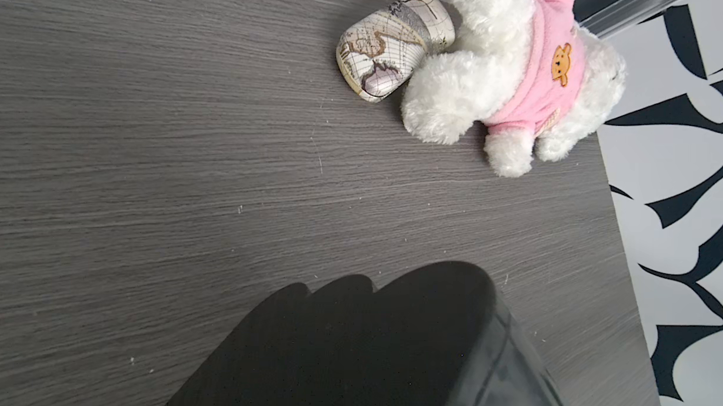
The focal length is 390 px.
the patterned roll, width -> 5.8cm.
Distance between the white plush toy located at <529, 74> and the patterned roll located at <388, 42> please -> 15.5cm.
